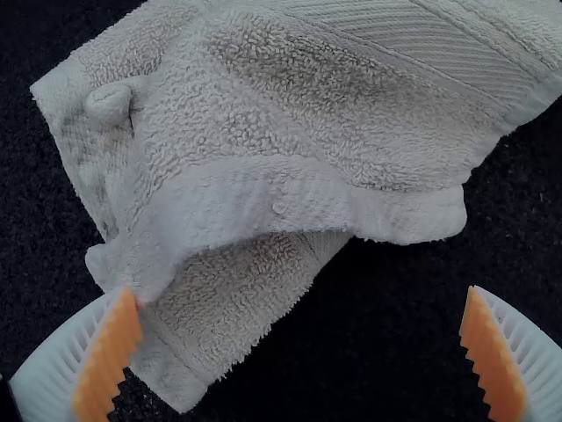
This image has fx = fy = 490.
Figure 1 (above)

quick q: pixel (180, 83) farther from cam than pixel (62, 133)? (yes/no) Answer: no
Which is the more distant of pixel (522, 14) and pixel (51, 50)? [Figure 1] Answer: pixel (51, 50)
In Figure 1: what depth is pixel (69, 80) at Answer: 12.8cm
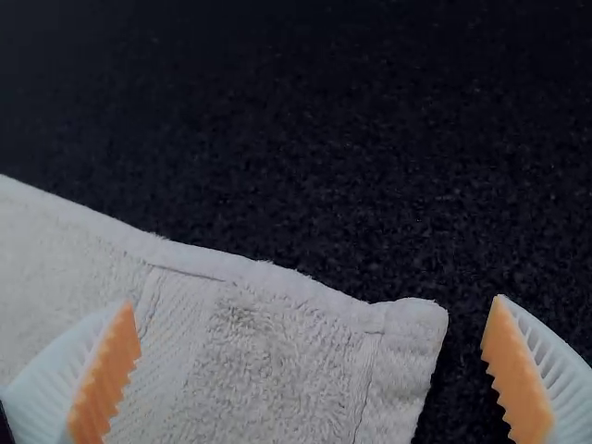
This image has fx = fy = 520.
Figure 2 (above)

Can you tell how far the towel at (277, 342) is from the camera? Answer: 12.4cm
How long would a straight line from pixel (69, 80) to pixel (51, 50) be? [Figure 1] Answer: 5.9cm
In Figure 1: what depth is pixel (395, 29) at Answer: 12.0cm
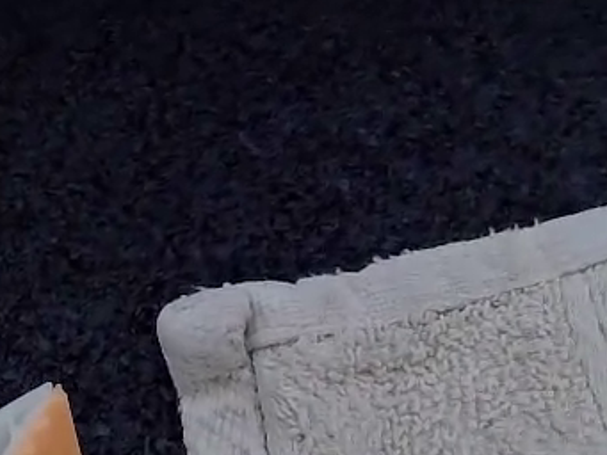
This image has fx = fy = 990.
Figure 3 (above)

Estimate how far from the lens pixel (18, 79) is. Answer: 16.1cm
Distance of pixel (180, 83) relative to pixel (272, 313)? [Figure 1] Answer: 7.4cm
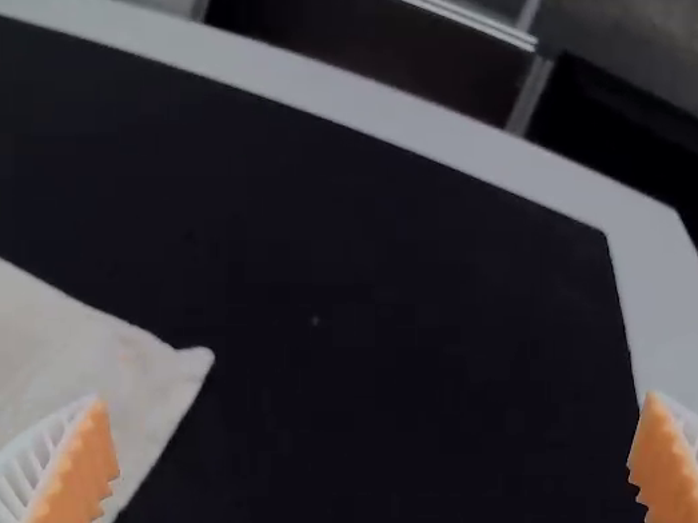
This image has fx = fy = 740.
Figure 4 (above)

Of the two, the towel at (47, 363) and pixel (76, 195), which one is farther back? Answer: pixel (76, 195)
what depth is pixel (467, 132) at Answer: 98.4cm
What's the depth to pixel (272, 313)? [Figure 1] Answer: 14.5cm
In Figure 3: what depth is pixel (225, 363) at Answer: 13.6cm
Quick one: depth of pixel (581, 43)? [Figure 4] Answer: 374.7cm
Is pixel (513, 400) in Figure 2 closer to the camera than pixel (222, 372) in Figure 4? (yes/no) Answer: yes
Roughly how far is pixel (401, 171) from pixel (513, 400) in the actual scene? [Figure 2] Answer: 7.4cm
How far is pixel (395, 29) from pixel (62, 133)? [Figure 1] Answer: 10.4cm
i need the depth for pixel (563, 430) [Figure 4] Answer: 46.8cm
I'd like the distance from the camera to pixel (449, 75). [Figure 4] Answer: 154.8cm
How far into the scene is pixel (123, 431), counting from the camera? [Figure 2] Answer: 12.3cm
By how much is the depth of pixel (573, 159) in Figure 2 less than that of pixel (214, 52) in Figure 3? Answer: 3.3cm
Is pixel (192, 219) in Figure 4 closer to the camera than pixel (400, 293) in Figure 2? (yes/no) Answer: no
